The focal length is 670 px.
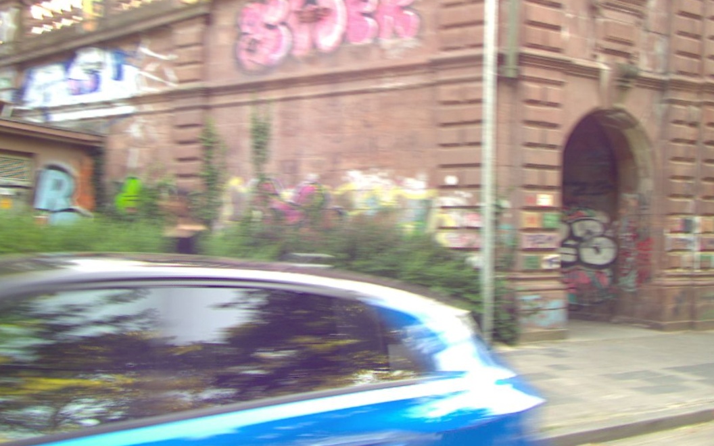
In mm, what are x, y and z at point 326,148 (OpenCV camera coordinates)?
(-550, -1240, 11579)

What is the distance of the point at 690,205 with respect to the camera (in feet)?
41.4

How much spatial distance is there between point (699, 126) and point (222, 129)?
28.1ft

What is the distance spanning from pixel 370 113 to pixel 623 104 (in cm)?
439

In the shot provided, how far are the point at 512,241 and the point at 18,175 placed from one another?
9099 millimetres

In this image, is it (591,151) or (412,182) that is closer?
(412,182)

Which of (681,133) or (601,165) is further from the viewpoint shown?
(601,165)

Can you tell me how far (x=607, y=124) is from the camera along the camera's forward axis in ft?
41.3

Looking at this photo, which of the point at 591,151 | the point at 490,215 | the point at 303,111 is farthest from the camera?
the point at 591,151

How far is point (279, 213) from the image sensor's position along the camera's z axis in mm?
11870

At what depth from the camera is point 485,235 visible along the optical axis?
33.9ft

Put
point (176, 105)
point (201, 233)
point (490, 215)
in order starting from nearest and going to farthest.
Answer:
point (201, 233) < point (490, 215) < point (176, 105)

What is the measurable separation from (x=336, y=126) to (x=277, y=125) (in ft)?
3.85

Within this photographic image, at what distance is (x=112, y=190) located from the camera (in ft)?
44.0

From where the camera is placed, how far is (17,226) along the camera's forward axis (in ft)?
29.3

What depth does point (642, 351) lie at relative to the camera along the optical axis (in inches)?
382

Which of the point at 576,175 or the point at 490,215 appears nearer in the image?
the point at 490,215

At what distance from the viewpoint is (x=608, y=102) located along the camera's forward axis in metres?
11.5

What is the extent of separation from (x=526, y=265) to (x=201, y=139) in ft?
20.6

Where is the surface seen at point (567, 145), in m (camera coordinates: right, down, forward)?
(4.07, -1.45, 13.56)

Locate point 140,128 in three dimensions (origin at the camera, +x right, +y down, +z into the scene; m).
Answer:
(-4.37, -1.85, 13.19)

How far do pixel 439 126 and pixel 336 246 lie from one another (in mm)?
2485

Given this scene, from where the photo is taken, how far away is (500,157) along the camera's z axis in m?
10.5
